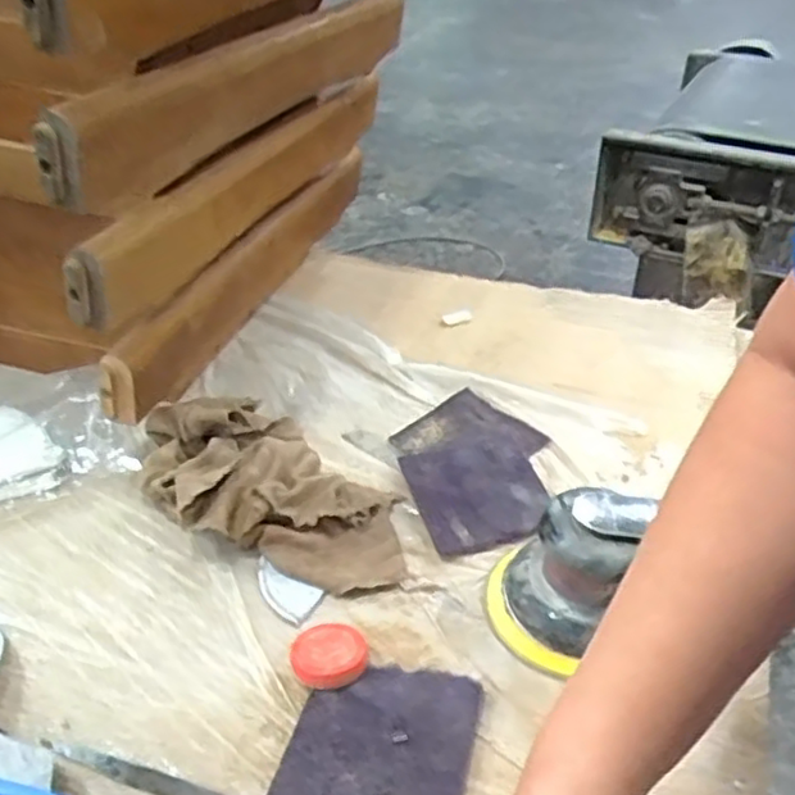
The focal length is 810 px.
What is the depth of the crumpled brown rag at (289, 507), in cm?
59.9
